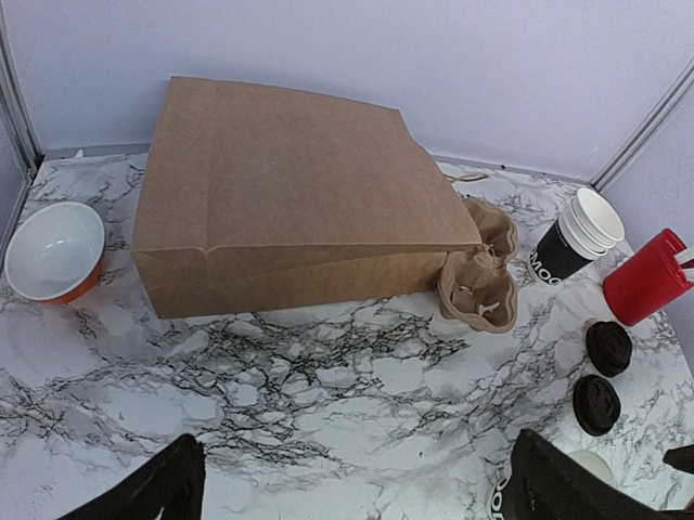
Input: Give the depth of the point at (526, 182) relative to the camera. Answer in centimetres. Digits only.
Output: 65.4
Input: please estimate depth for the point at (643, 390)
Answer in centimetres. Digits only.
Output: 44.7
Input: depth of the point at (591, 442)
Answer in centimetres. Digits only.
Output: 37.5
